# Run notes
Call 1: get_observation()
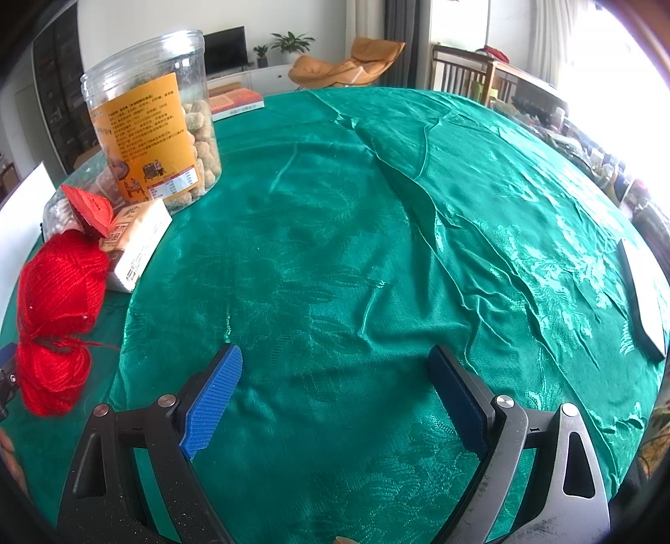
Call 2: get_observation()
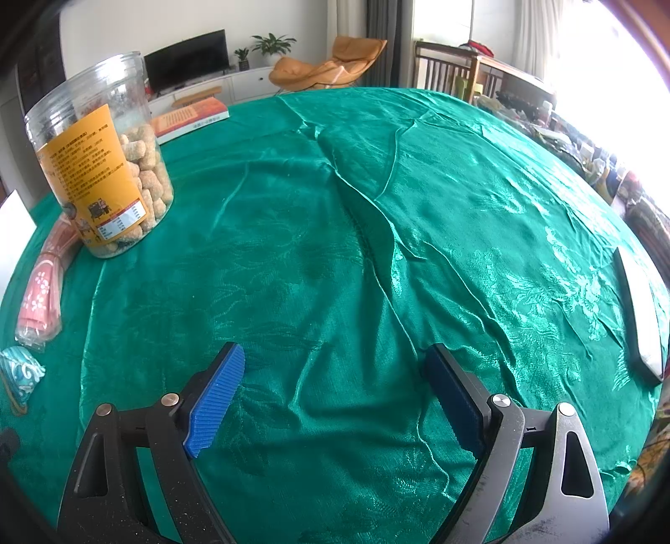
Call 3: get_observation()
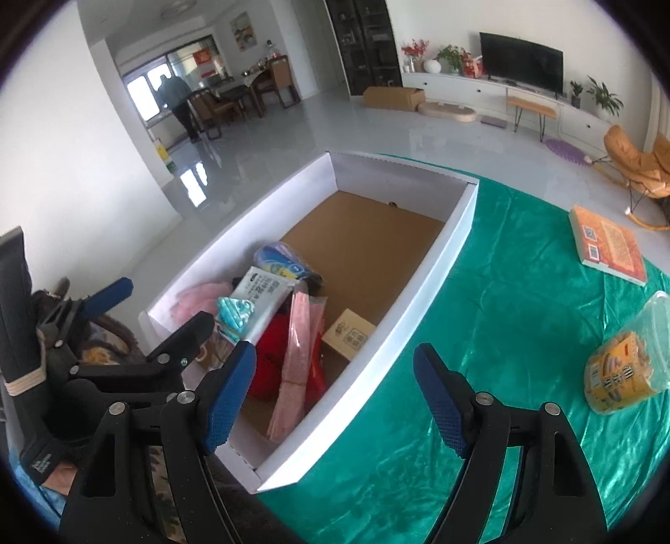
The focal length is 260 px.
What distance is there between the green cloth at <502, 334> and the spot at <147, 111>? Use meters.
4.867
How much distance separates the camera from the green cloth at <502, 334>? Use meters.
0.279
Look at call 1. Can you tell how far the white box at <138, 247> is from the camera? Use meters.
0.126
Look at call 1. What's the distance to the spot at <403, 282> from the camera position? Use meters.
0.122
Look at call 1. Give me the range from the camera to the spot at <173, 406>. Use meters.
0.062
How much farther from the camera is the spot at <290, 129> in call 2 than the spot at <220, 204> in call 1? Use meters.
0.085
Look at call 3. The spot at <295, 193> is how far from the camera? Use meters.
0.496
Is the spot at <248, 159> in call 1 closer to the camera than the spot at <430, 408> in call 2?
no
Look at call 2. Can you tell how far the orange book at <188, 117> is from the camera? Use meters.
0.294
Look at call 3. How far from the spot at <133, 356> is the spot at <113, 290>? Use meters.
0.125
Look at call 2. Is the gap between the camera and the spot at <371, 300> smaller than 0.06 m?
no
